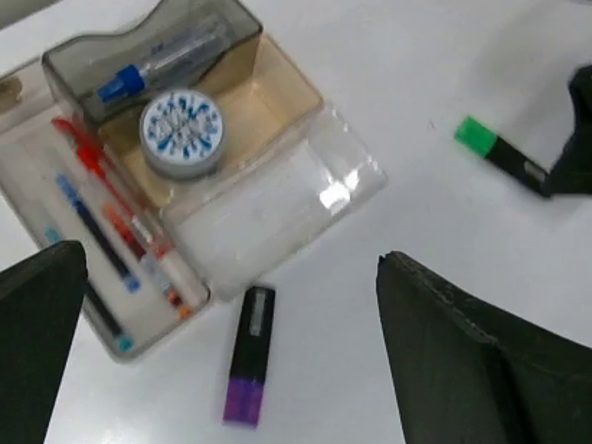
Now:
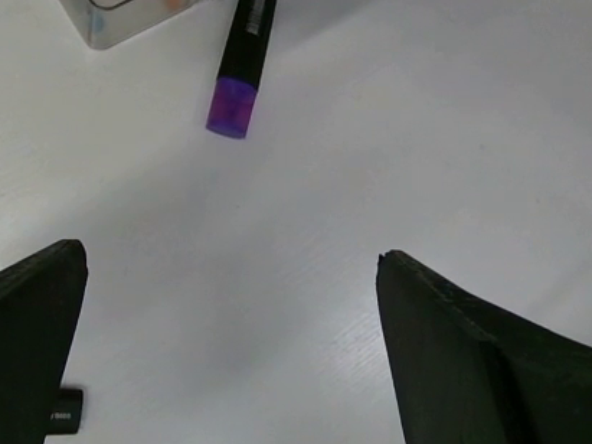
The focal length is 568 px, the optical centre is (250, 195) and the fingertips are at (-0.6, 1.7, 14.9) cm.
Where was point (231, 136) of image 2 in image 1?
[244, 428]
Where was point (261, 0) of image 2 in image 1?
[261, 303]
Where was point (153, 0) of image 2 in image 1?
[172, 317]
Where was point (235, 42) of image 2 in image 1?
[242, 343]
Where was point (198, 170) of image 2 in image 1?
out of view
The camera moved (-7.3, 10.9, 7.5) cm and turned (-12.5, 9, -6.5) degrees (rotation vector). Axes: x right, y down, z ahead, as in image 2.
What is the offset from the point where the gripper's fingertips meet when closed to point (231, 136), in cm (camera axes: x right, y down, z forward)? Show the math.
Match in image 1: (244, 428)
Lens distortion: small
With the camera's turn undone = (244, 428) rotated by (12.5, -9, 6.5) degrees = (138, 289)
Parallax in y = 289 - 136 = 153 px
Pixels from centre = 289 - 195 = 94 px
Depth = (focal length · move down - pixels from centre · move ahead) / parallax = (568 · 10.9 - 94 · 7.5) / 153 = (6191.2 - 705) / 153 = 5486.2 / 153 = 35.9 cm
Right of the camera = (x - centre x) · depth / focal length = (231 - 250) · 35.9 / 568 = -1.2 cm
Down from the camera = (y - centre y) · depth / focal length = (136 - 195) · 35.9 / 568 = -3.7 cm
Offset = (right, down, depth) - fingertips = (-1.2, -3.7, 35.9) - (-0.6, 1.7, 14.9) = (-0.6, -5.4, 21.0) cm
Is that point where the fingertips would close? no
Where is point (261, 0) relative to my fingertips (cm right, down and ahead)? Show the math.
Match in image 1: (261, 303)
Lens distortion: small
With the camera's turn undone = (261, 303) rotated by (12.5, -9, 6.5) degrees = (166, 174)
Parallax in y = 174 - 0 = 174 px
Pixels from centre = 174 - 195 = -21 px
Depth = (focal length · move down - pixels from centre · move ahead) / parallax = (568 · 10.9 - (-21) · 7.5) / 174 = (6191.2 - (-157.5)) / 174 = 6348.7 / 174 = 36.5 cm
Right of the camera = (x - centre x) · depth / focal length = (261 - 250) · 36.5 / 568 = 0.7 cm
Down from the camera = (y - centre y) · depth / focal length = (0 - 195) · 36.5 / 568 = -12.5 cm
Offset = (right, down, depth) - fingertips = (0.7, -12.5, 36.5) - (-0.6, 1.7, 14.9) = (1.3, -14.2, 21.6) cm
Is that point where the fingertips would close? no
